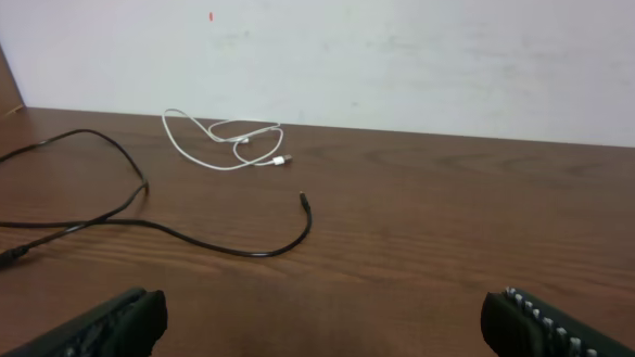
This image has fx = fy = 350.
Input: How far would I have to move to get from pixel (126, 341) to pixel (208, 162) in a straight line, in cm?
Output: It's about 42.6 centimetres.
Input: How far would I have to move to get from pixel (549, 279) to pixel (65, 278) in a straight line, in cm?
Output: It's about 44.1 centimetres.
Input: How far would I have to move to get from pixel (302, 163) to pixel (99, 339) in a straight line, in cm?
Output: It's about 43.1 centimetres.
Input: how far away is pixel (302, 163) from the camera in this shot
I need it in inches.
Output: 19.7 inches.
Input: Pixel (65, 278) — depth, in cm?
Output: Its depth is about 30.6 centimetres.
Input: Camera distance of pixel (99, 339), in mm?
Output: About 74 millimetres.
